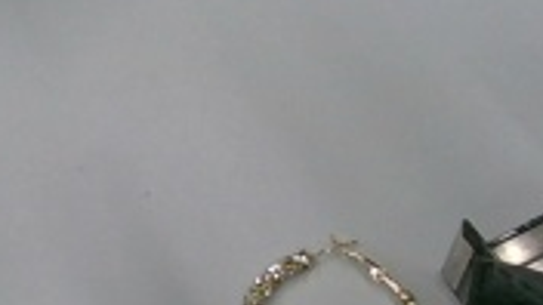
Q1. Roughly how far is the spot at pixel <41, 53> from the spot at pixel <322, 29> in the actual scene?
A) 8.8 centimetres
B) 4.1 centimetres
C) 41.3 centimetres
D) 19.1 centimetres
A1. A

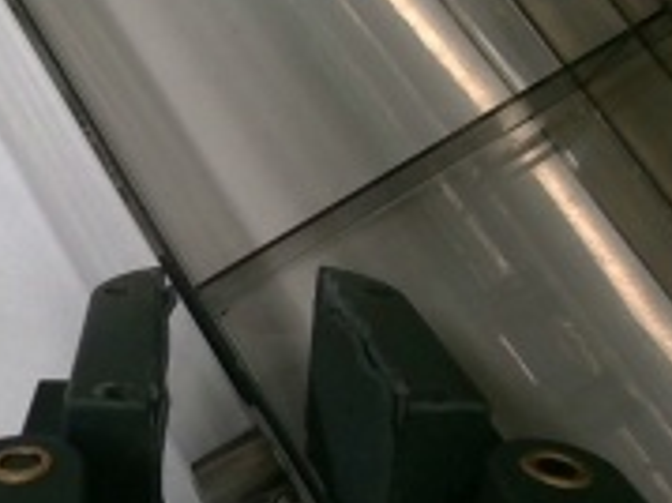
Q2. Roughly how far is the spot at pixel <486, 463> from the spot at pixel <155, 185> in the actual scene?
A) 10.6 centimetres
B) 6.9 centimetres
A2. B

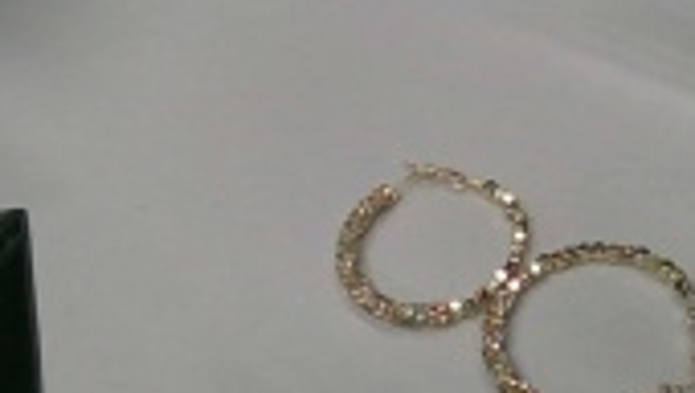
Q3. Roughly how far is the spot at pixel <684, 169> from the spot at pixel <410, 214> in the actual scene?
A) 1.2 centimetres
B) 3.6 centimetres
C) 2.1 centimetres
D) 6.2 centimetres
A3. D

